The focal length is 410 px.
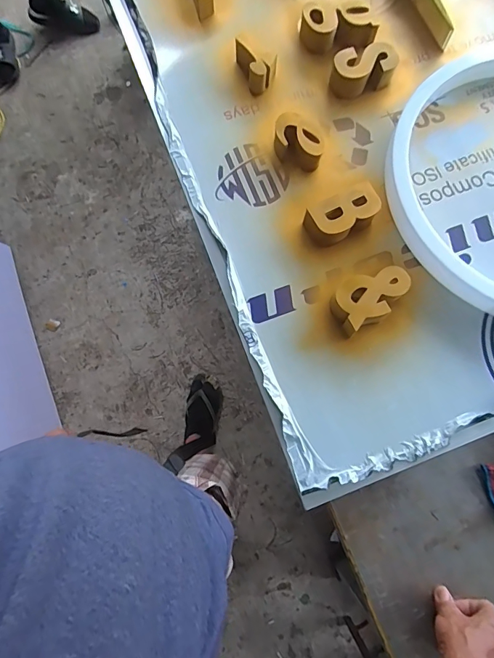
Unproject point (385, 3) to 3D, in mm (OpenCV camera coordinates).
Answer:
(273, -641, 800)

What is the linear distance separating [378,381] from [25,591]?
503 mm

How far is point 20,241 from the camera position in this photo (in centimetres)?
150.1

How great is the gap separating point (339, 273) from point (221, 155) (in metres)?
0.28

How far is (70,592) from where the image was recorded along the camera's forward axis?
22.6 cm

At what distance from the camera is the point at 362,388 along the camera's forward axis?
0.59 meters

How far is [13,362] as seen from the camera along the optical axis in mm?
1420

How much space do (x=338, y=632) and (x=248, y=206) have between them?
1.24 meters

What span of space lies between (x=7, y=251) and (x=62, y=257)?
173mm

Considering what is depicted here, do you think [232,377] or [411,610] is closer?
[411,610]

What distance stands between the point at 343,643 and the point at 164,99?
1.46 meters

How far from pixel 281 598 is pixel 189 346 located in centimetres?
82.9

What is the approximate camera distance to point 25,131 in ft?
5.38

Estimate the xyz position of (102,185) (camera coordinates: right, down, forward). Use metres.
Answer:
(-0.563, -0.560, 1.583)

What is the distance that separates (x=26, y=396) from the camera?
142.1 cm

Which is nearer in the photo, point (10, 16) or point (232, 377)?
point (232, 377)

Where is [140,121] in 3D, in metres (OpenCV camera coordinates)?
(-0.434, -0.845, 1.653)

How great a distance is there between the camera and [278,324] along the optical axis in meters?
0.61

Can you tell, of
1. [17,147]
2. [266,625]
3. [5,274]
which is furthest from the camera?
[17,147]

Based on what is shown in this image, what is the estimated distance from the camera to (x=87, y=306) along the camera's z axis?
143.6 cm

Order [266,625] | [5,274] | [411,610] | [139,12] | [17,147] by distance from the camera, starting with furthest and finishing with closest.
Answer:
[17,147] → [5,274] → [266,625] → [139,12] → [411,610]

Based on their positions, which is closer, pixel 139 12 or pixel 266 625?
pixel 139 12

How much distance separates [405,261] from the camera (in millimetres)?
647
